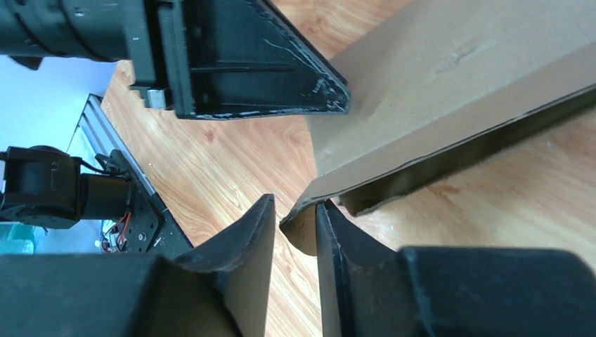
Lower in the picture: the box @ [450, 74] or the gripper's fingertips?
the gripper's fingertips

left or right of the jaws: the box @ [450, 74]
right

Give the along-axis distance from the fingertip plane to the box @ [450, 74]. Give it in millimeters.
about 56mm

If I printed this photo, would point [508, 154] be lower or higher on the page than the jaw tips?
higher

